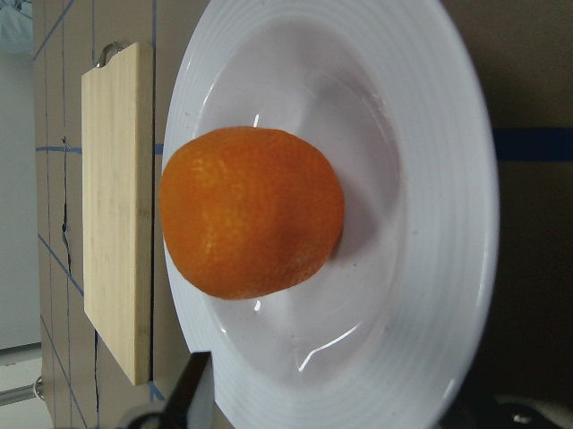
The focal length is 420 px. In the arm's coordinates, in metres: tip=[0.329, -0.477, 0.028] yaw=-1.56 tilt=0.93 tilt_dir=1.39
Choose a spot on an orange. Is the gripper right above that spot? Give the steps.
Orange: pixel (252, 198)
Going straight down, the gripper lands at: (335, 359)
Error right in the image: about 0.004 m
Error up in the image: about 0.063 m
Image right, in the arm's axes = (cos(yaw), sin(yaw)) = (cos(-1.56), sin(-1.56)) = (0.011, -1.000)
Image up, in the arm's axes = (-sin(yaw), cos(yaw)) = (1.000, 0.011)
Move = error right * image right + error up * image up = 0.004 * (0.011, -1.000) + 0.063 * (1.000, 0.011) = (0.063, -0.003) m
Target = tip + move = (0.329, -0.477) + (0.063, -0.003) = (0.392, -0.480) m
Length of the move = sqrt(0.063^2 + (-0.003)^2) = 0.063 m
Lined up (within 0.02 m)? 0.063 >= 0.02, so no
